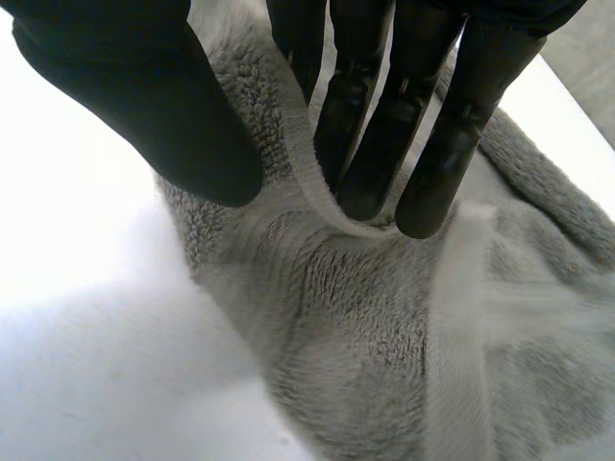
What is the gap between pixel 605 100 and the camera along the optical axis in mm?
506

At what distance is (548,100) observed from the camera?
19.23 inches

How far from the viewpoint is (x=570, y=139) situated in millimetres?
456

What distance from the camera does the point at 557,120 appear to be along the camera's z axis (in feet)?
1.53

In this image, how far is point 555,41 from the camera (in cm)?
55.6

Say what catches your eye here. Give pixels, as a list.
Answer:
- towel [356, 347]
